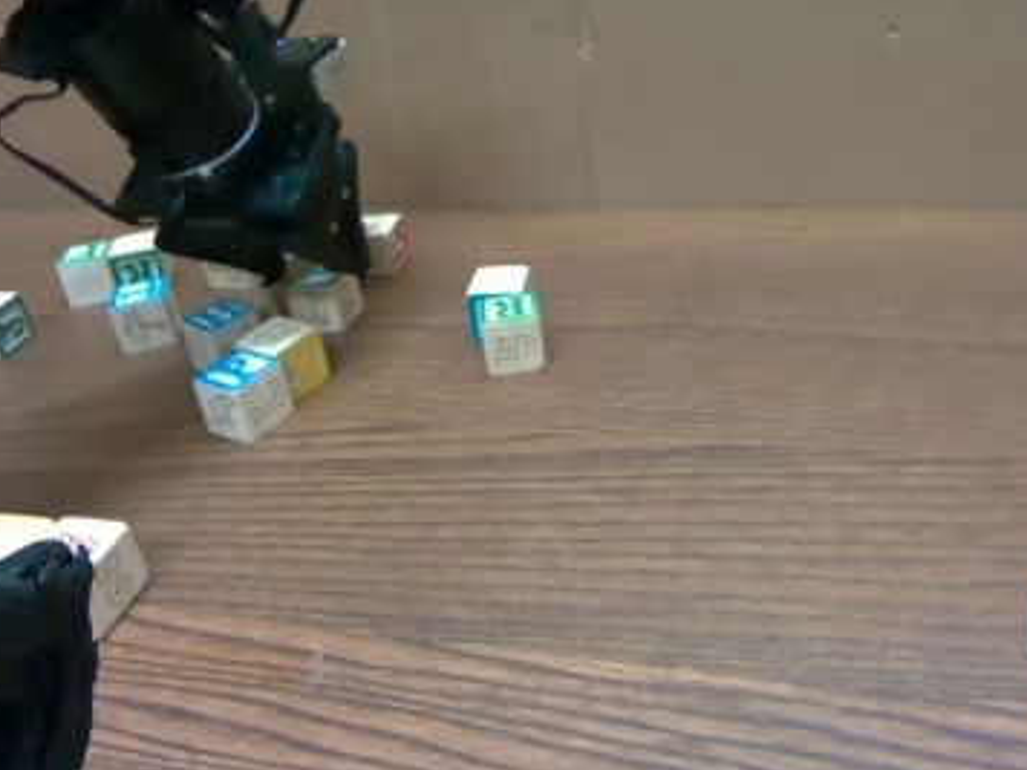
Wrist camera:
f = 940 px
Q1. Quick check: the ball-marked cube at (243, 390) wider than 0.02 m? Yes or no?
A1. Yes.

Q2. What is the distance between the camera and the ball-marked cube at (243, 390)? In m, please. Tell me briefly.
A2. 0.430 m.

